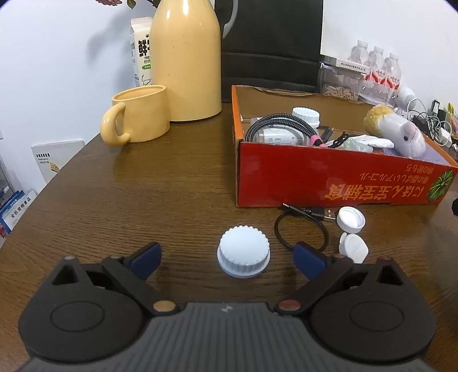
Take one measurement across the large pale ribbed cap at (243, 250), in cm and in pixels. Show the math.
Physical span ≈ 3.9 cm
Edges: (243, 225), (243, 278)
Apparent span = 278 - 225 = 53 px
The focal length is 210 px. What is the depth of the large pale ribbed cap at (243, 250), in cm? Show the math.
Distance = focal length * physical span / apparent span = 210 * 3.9 / 53 = 15.5 cm
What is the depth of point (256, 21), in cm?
36.4
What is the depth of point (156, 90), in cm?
32.7
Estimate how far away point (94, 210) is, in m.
0.20
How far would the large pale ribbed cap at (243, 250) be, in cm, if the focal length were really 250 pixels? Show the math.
Distance = focal length * physical span / apparent span = 250 * 3.9 / 53 = 18.4 cm
